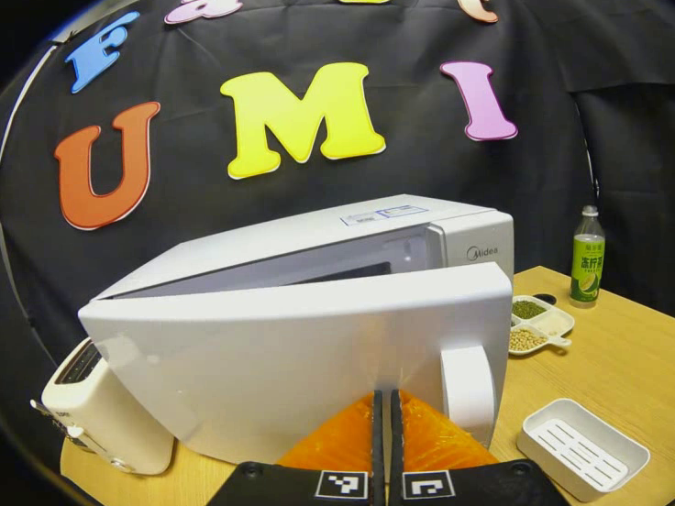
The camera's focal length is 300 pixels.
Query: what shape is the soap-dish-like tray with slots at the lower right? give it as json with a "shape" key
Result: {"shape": "rounded rectangle"}
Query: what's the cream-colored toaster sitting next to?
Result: the white microwave
Query: Depth reading at the half-open microwave door at pixel (295, 357)?
Result: 5.2 in
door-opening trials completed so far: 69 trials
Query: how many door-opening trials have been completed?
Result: 69 trials
Query: Is the surface at (608, 248) or the surface at (451, 206) the nearer one?
Result: The surface at (451, 206)
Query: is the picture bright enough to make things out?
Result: yes, it's well lit and the main objects are easy to see.
